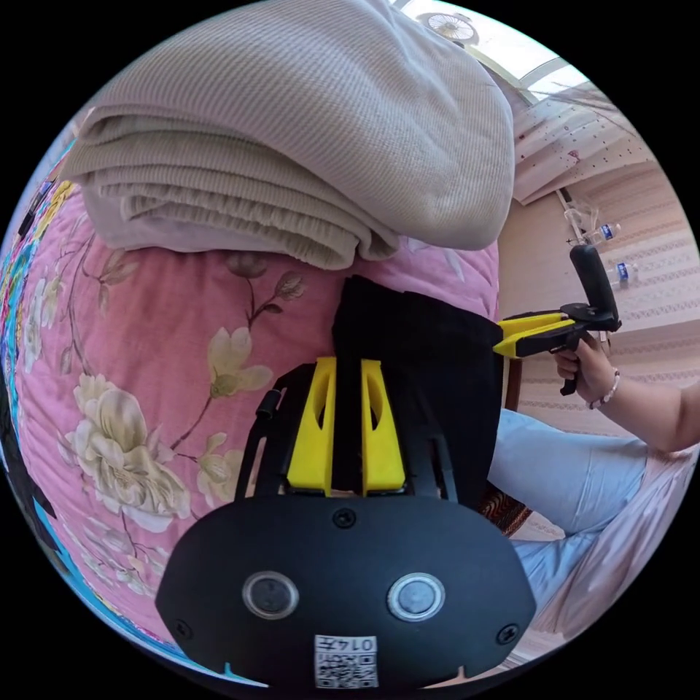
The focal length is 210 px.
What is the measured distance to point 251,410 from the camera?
175mm

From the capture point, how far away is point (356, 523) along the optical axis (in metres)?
0.04

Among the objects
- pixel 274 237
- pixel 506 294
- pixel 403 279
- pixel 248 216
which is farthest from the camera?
pixel 506 294

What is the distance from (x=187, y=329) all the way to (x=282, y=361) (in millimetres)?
102

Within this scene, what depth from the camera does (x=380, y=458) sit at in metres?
0.07

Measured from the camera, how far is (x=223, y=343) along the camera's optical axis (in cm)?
16.9

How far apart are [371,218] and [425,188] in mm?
42

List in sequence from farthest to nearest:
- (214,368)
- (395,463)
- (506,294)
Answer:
(506,294) → (214,368) → (395,463)

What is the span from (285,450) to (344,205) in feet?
0.44

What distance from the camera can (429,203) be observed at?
3.88 inches

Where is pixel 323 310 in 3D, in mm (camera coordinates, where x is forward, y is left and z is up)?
(199, 27, 46)

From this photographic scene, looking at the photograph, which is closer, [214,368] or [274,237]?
[274,237]

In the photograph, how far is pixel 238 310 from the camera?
17.4 cm

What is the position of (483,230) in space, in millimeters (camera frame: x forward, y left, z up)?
(117, -99, 95)

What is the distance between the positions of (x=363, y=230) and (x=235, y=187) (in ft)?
0.32

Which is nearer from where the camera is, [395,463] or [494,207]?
[395,463]

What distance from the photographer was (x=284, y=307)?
18.7 centimetres

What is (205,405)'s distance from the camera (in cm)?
16.2

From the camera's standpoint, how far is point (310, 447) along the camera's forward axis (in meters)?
0.07

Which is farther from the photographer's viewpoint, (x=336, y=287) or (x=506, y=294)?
(x=506, y=294)

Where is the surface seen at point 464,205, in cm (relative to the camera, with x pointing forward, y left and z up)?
(10.2, -7.6, 10.1)

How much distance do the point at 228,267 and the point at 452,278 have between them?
0.28 meters

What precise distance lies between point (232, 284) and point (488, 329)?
31.5 centimetres
